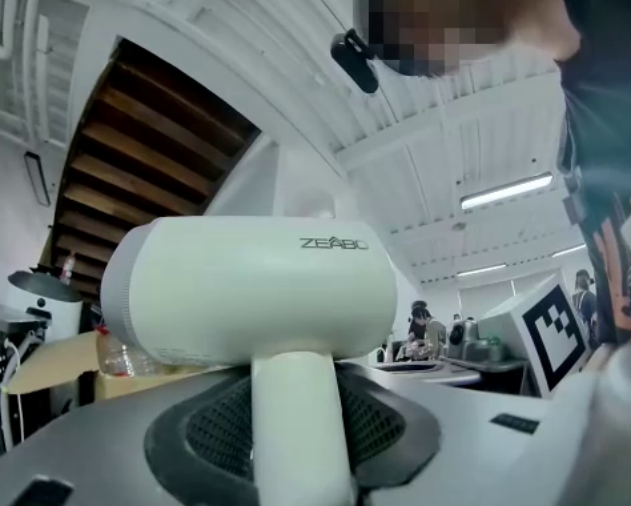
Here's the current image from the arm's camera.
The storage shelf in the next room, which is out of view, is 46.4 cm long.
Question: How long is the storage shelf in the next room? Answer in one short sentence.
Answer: The storage shelf is 46.4 cm long.

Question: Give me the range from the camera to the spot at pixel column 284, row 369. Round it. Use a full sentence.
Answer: The spot at pixel column 284, row 369 is at a depth of 0.07m.

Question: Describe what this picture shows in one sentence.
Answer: A pale hair dryer is seen up close above a grey surface, with a person leaning in at the right and a white-ceilinged room with wooden stairs behind.

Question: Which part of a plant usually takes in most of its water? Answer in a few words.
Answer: The roots

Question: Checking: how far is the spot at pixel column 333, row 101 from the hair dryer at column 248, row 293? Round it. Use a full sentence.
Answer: The estimated distance from the hair dryer at column 248, row 293 to the spot at pixel column 333, row 101 is 1.83m.

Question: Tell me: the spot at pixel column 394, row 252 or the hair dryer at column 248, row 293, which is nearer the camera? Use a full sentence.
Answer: Between the spot at pixel column 394, row 252 and the hair dryer at column 248, row 293, the one that comes first in depth is the hair dryer at column 248, row 293.

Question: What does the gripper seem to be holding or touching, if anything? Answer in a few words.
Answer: The pale appliance's handle

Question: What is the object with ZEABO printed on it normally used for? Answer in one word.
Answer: Drying

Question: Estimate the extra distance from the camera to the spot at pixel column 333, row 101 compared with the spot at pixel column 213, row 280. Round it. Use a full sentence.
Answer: From the viewpoint, the spot at pixel column 333, row 101 is farther than the spot at pixel column 213, row 280 by approximately 1.35m.

